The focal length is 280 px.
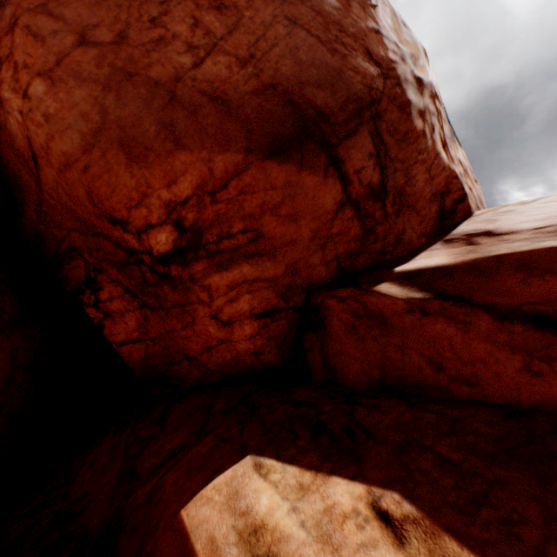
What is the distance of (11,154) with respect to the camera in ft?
18.1

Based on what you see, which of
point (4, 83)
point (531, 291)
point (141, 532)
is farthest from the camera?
point (4, 83)

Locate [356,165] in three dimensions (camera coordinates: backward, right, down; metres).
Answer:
(-5.36, 1.50, -2.17)

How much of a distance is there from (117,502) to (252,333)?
10.4ft

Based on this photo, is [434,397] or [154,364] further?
[154,364]

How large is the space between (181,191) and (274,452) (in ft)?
13.7

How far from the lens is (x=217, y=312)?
17.9 feet

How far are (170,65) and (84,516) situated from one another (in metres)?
7.30

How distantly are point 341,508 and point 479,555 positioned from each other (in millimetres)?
1161

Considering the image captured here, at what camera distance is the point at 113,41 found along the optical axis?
4.63 m

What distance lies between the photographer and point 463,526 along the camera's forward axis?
2.51 m

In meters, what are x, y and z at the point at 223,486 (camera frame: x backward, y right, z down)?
(-3.37, -0.67, 2.51)

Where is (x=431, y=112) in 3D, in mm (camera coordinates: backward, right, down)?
(-6695, 3672, -3986)

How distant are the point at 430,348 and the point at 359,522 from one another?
7.95 feet

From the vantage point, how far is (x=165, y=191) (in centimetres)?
466

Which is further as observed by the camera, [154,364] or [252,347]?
[154,364]

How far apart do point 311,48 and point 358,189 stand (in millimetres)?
2623

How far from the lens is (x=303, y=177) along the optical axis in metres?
5.01

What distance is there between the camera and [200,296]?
5.35 metres

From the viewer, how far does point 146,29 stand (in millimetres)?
4828

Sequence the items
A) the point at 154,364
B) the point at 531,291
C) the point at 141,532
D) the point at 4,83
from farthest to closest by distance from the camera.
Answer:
the point at 154,364, the point at 4,83, the point at 531,291, the point at 141,532

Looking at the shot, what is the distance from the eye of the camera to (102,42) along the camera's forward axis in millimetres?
4570

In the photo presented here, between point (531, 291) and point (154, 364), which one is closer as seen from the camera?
point (531, 291)
